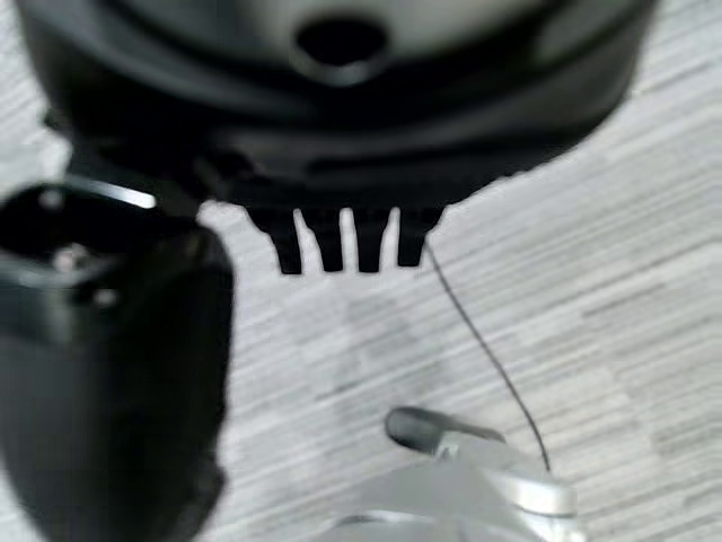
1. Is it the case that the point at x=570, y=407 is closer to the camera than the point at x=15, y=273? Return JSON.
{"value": false}
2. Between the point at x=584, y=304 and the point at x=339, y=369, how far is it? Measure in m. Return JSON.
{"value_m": 0.433}
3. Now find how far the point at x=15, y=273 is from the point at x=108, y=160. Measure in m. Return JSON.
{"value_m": 0.032}
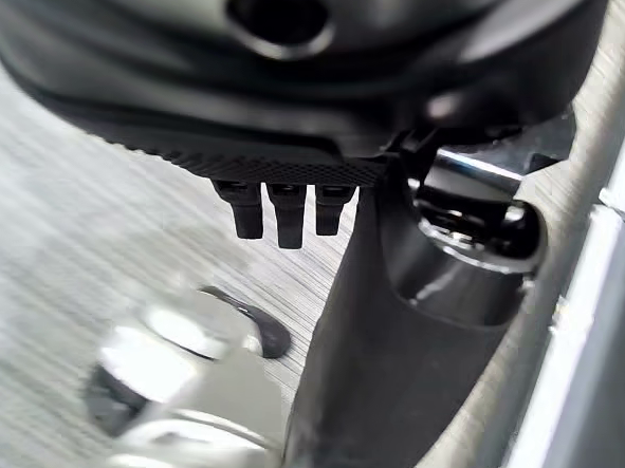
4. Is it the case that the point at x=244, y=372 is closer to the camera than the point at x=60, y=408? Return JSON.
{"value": true}
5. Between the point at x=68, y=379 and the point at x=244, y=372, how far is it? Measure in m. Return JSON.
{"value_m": 0.429}
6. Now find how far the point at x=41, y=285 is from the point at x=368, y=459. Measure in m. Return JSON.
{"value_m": 0.582}
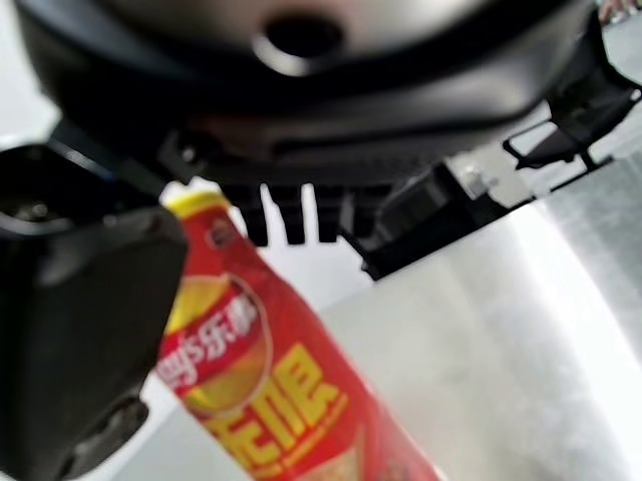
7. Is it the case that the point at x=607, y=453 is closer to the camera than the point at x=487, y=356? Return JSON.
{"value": true}
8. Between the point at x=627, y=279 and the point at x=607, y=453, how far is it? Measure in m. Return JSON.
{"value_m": 0.115}
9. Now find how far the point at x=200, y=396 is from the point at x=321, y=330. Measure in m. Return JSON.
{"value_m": 0.050}
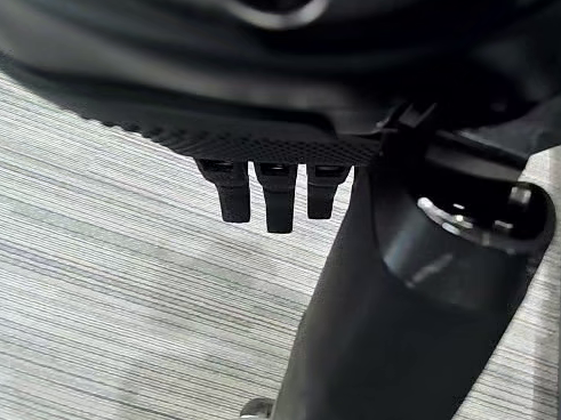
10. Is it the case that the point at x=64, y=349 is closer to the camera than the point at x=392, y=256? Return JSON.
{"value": false}
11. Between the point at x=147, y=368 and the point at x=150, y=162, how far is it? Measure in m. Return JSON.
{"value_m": 0.323}
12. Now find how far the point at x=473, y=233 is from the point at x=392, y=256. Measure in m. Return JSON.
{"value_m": 0.015}
